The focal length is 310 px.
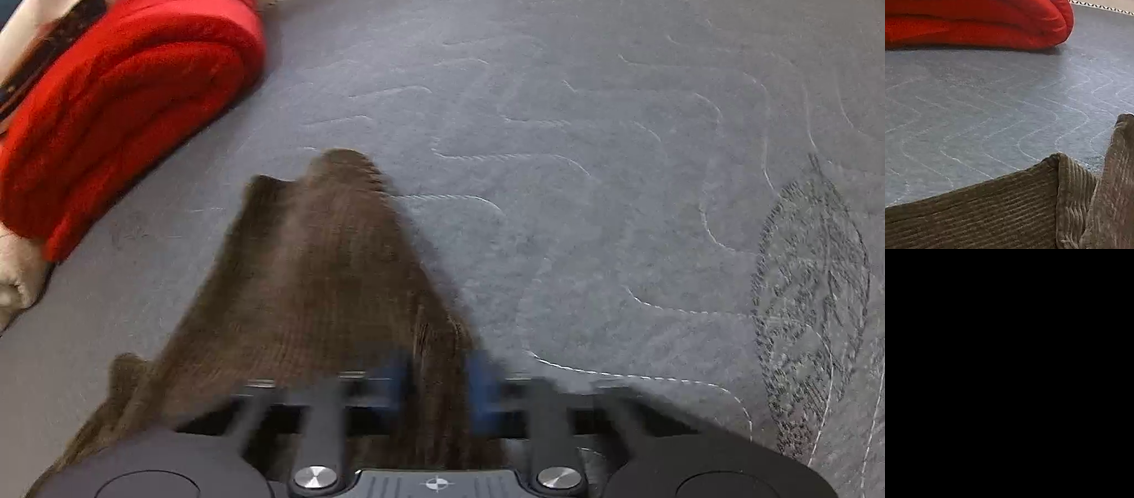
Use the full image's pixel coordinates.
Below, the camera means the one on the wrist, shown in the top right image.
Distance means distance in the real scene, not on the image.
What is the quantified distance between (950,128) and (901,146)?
0.075 meters

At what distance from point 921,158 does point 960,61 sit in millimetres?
296

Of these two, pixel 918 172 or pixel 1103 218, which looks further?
pixel 918 172

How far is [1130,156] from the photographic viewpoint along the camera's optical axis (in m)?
0.364

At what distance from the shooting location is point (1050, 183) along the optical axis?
1.102 feet

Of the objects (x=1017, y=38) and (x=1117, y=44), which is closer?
(x=1017, y=38)

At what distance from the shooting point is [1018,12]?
24.59 inches

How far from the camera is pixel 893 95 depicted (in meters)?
0.497

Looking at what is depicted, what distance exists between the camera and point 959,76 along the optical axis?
56.9 cm

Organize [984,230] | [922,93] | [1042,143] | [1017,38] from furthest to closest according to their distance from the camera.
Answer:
[1017,38] → [922,93] → [1042,143] → [984,230]

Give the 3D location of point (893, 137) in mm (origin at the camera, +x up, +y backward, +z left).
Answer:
(-14, -410, 160)

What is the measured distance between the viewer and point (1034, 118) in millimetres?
483

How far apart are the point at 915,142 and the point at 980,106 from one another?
128 millimetres

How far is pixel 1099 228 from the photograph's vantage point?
0.260m

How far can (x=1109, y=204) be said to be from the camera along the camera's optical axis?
0.295m

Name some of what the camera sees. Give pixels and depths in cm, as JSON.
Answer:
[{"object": "grey quilted mattress", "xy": [926, 120], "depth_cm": 44.9}]

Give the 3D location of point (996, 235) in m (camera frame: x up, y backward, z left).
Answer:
(-0.102, -0.272, 0.012)

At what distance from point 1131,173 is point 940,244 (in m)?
0.223
